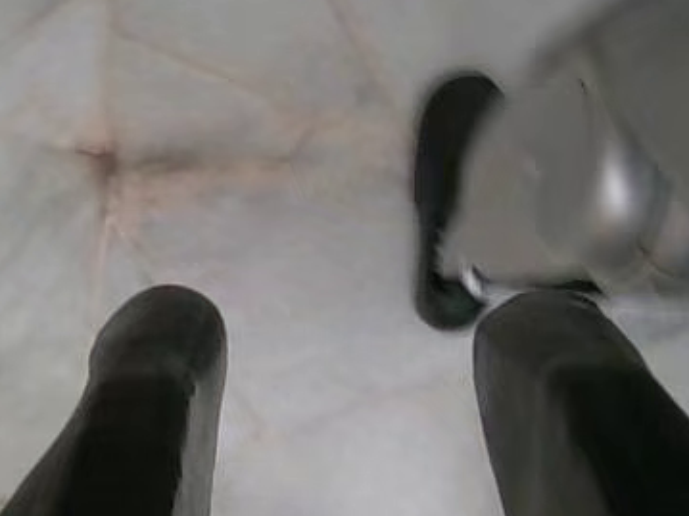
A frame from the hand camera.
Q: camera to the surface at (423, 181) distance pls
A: I'd say 0.578 meters.
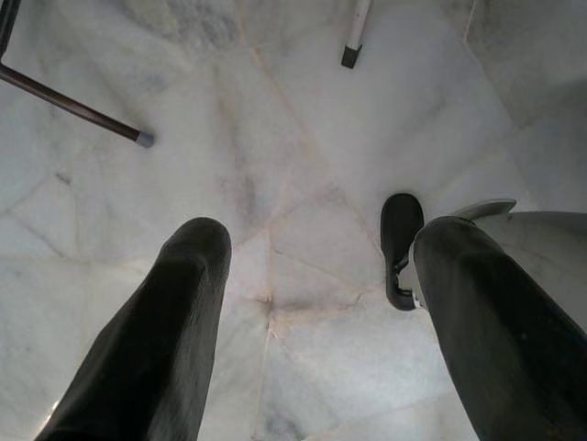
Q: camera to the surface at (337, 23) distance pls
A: I'd say 0.587 meters.
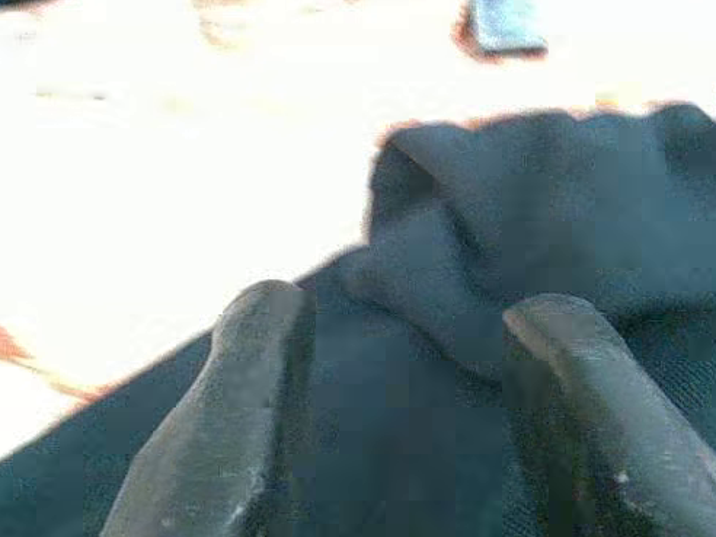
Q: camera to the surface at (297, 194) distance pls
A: I'd say 0.257 meters.
